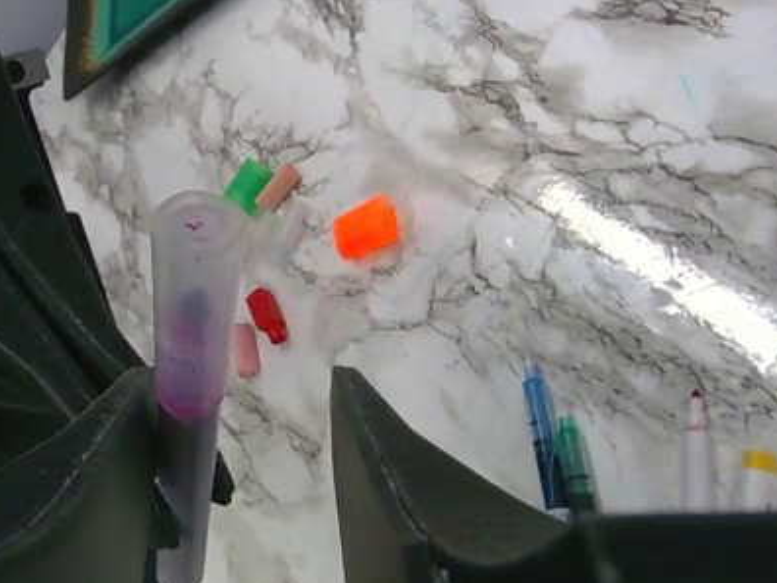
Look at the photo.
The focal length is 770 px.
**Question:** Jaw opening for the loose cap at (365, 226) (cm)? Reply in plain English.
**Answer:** The loose cap at (365, 226) measures 3.4 cm across.

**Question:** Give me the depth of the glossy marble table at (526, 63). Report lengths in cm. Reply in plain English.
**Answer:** The distance between the lens and the glossy marble table at (526, 63) is 37.7 cm.

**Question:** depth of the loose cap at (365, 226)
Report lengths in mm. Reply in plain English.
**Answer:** The camera is separated from the loose cap at (365, 226) by 395 mm.

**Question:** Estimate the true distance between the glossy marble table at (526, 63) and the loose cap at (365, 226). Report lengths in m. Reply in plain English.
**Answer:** The glossy marble table at (526, 63) and the loose cap at (365, 226) are 0.112 m apart.

